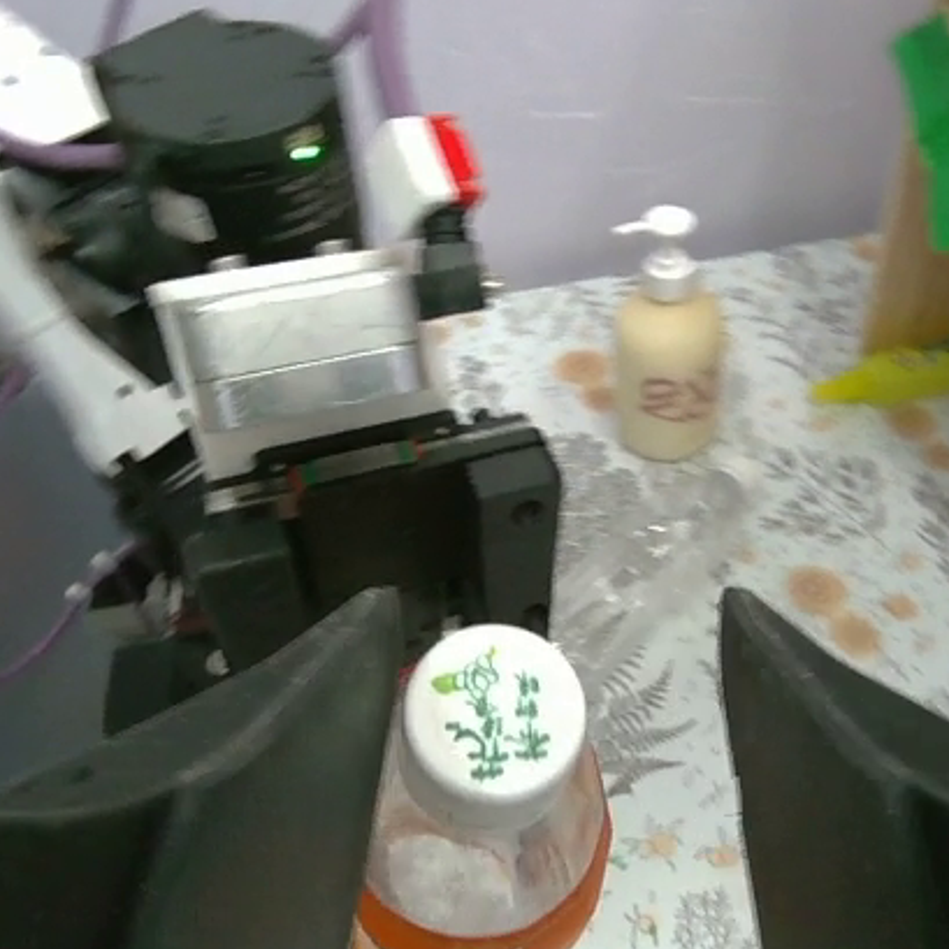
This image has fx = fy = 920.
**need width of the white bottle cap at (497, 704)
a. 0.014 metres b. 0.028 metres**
b

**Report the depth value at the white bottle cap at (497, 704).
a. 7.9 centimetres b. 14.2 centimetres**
b

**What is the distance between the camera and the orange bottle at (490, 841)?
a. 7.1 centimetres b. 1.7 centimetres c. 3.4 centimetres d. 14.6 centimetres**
d

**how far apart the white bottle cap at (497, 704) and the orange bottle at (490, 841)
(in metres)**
0.024 metres

